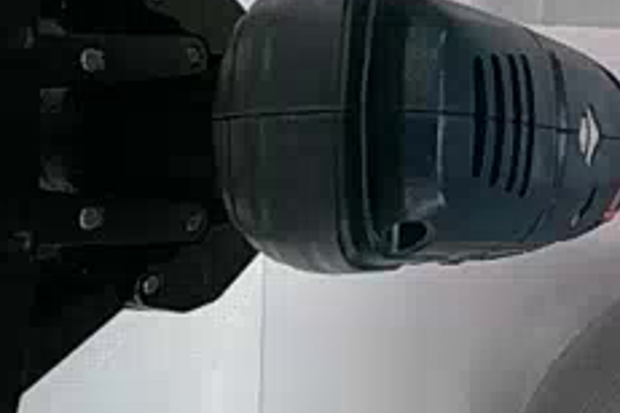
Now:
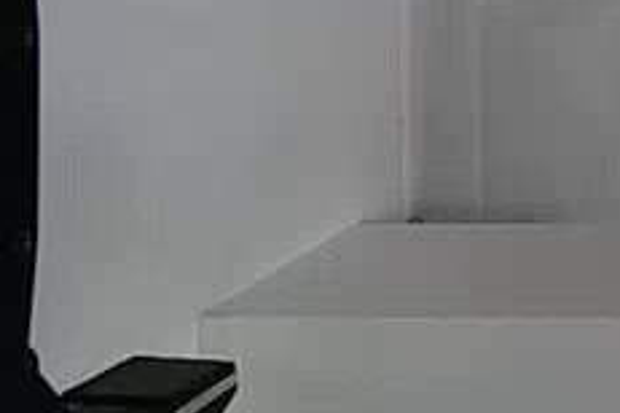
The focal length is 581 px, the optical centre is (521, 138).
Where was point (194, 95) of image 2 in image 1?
out of view
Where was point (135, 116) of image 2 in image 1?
out of view
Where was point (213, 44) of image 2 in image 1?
out of view
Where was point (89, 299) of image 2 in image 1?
out of view
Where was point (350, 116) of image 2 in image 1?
out of view
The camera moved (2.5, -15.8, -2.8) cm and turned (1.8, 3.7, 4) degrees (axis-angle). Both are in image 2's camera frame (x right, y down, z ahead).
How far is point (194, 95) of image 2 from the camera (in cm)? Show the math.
In image 1: out of view, so can't triangulate
Estimated depth ~ 35.5 cm
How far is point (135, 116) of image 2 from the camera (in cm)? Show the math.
In image 1: out of view, so can't triangulate
Estimated depth ~ 30.1 cm
